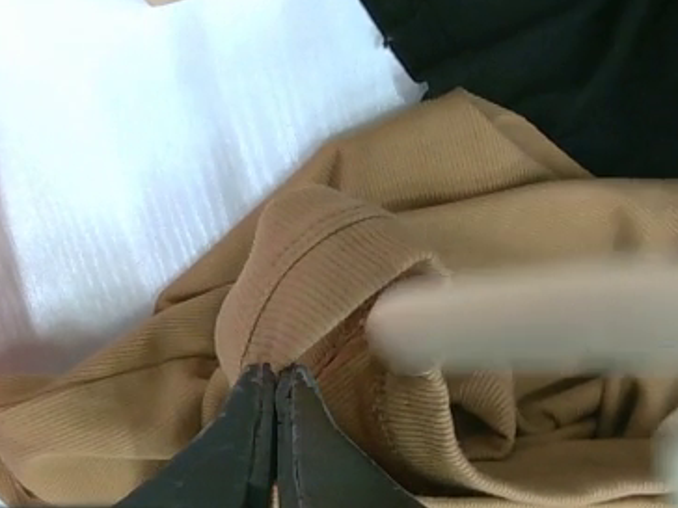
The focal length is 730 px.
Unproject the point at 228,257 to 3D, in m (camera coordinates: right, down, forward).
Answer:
(-0.039, 0.001, 0.255)

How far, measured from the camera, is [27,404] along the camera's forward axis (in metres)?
0.216

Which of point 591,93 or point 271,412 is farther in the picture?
point 591,93

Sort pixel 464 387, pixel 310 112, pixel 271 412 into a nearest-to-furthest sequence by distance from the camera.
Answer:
pixel 271 412 → pixel 464 387 → pixel 310 112

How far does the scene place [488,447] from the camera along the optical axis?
0.236 metres

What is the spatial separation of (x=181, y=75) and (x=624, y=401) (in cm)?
18.7

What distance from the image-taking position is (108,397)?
0.223 metres

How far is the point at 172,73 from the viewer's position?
247 millimetres

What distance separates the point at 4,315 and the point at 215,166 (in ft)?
0.306

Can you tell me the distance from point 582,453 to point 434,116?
0.390 ft

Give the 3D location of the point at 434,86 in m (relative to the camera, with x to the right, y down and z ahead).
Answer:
(0.032, -0.056, 0.253)

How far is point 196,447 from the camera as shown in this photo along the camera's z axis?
97mm

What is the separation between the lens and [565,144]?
0.263m

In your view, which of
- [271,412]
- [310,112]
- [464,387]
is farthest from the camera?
[310,112]

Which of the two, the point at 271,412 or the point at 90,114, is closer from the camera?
the point at 271,412

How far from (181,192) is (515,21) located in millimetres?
126

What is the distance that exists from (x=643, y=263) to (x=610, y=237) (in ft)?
0.045

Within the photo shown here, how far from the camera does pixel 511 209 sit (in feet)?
0.810

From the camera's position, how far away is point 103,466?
227 millimetres

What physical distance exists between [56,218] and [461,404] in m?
0.152

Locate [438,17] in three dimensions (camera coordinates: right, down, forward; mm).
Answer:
(33, -79, 250)

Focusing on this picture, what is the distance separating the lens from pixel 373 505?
0.080 meters
